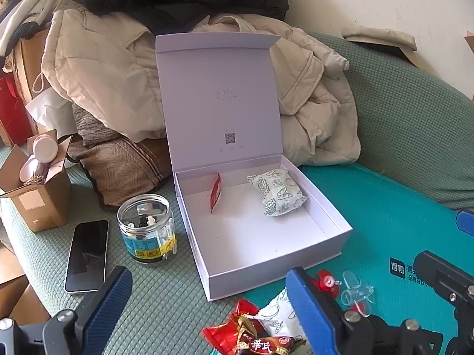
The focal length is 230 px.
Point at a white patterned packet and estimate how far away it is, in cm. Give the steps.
Pixel: (276, 193)
Edges: (268, 171), (288, 212)
Apparent span = √((288 - 268)² + (212 - 171)²) = 46 px
Actual span ≈ 8.1 cm
Depth = focal length × actual span / apparent span = 230 × 8.1 / 46 = 40.5 cm
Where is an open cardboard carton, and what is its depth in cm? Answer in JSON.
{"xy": [36, 192], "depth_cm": 31.5}
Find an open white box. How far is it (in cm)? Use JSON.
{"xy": [273, 267], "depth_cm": 27.6}
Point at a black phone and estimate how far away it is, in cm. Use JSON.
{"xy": [87, 250], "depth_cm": 33.7}
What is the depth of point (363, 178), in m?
0.482
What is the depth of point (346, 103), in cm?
49.2
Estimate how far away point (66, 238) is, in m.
0.360
